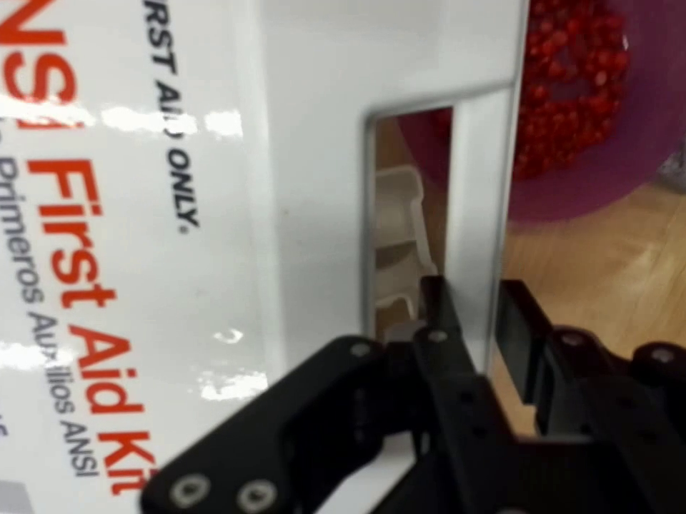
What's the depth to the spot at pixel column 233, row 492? 81 mm
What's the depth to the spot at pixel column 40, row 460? 175 mm
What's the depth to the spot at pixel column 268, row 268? 144 mm
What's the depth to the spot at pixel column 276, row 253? 142 mm
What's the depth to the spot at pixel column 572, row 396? 103 mm
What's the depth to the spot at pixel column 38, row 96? 132 mm
